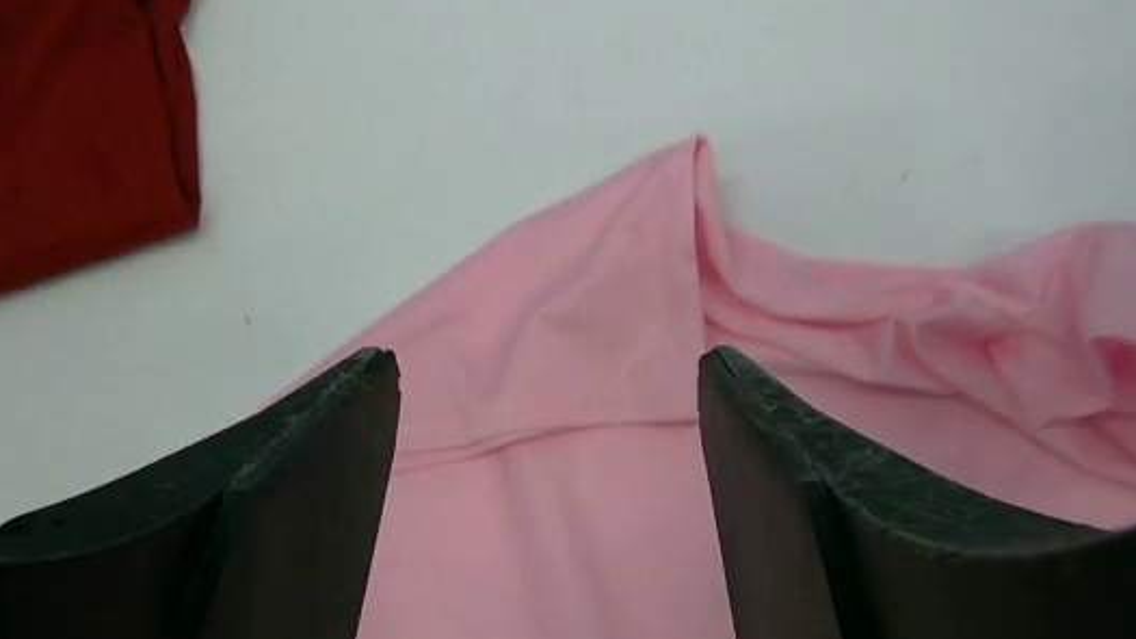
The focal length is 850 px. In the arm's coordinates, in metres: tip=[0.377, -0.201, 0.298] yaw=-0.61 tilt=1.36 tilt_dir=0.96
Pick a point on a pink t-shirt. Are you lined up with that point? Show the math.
Pink t-shirt: pixel (548, 633)
Going straight down, the gripper lands at: (580, 566)
Error right in the picture ~ -0.014 m
Error up in the picture ~ -0.028 m
Picture right, in the arm's axes = (cos(yaw), sin(yaw)) = (cos(-0.61), sin(-0.61)) = (0.820, -0.573)
Picture up, in the arm's axes = (-sin(yaw), cos(yaw)) = (0.573, 0.820)
Move = error right * picture right + error up * picture up = -0.014 * (0.820, -0.573) + (-0.028) * (0.573, 0.820) = (-0.028, -0.015) m
Target = tip + move = (0.377, -0.201) + (-0.028, -0.015) = (0.349, -0.216) m
Length of the move = sqrt((-0.028)**2 + (-0.015)**2) = 0.032 m
Lined up (within 0.02 m)? 0.032 >= 0.02, so no
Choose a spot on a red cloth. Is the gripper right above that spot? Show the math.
Red cloth: pixel (37, 131)
Going straight down, the gripper lands at: (580, 566)
Error right in the picture ~ -0.299 m
Error up in the picture ~ 0.228 m
Picture right, in the arm's axes = (cos(yaw), sin(yaw)) = (cos(-0.61), sin(-0.61)) = (0.820, -0.573)
Picture up, in the arm's axes = (-sin(yaw), cos(yaw)) = (0.573, 0.820)
Move = error right * picture right + error up * picture up = -0.299 * (0.820, -0.573) + 0.228 * (0.573, 0.820) = (-0.115, 0.358) m
Target = tip + move = (0.377, -0.201) + (-0.115, 0.358) = (0.262, 0.157) m
Length of the move = sqrt((-0.115)**2 + 0.358**2) = 0.376 m
Lined up (within 0.02 m)? 0.376 >= 0.02, so no
